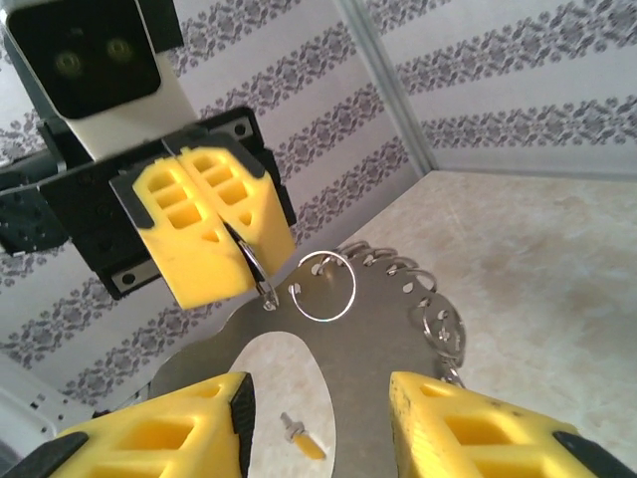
From the lens, the surface at (443, 186) is about 80.4 centimeters away.
In this photo, of the surface at (513, 372) and the surface at (466, 17), the one closer to the camera is the surface at (513, 372).
From the lens, the surface at (452, 113) is about 77.6 centimeters away.
The surface at (319, 190) is at a depth of 85.5 centimeters.
A string stretched from the surface at (577, 349) to the surface at (466, 17) would measure 51.9 centimeters.
Between the surface at (527, 423) and the surface at (577, 349), the one that comes first in depth is the surface at (527, 423).
From the surface at (443, 186) to the surface at (527, 423) it is 78.4 centimeters.
The actual distance between the surface at (513, 372) and the surface at (319, 190) is close to 55.7 centimeters.
